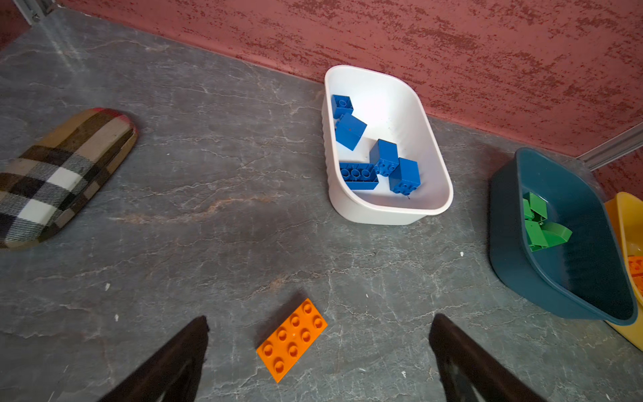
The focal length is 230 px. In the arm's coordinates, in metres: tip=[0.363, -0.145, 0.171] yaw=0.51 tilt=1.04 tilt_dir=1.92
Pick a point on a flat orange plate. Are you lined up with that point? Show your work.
Flat orange plate: pixel (292, 339)
Where the gripper would land, going straight down: (277, 340)
Error right in the picture ~ 0.014 m
Error up in the picture ~ 0.001 m
Picture right, in the arm's axes = (cos(yaw), sin(yaw)) = (cos(0.51), sin(0.51)) = (0.873, 0.488)
Picture up, in the arm's axes = (-sin(yaw), cos(yaw)) = (-0.488, 0.873)
Move = error right * picture right + error up * picture up = 0.014 * (0.873, 0.488) + 0.001 * (-0.488, 0.873) = (0.012, 0.008) m
New position = tip + move = (0.363, -0.145) + (0.012, 0.008) = (0.375, -0.137) m
Length of the move = sqrt(0.012**2 + 0.008**2) = 0.014 m
Lined up (within 0.02 m)? 0.014 < 0.02, so yes
